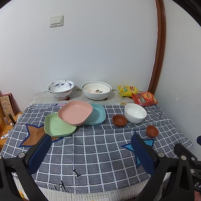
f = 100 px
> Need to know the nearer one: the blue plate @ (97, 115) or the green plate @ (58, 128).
The nearer one is the green plate.
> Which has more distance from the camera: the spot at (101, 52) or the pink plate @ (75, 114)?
It's the spot at (101, 52).
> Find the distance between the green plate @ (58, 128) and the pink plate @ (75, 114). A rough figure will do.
Around 10 centimetres, point to point.
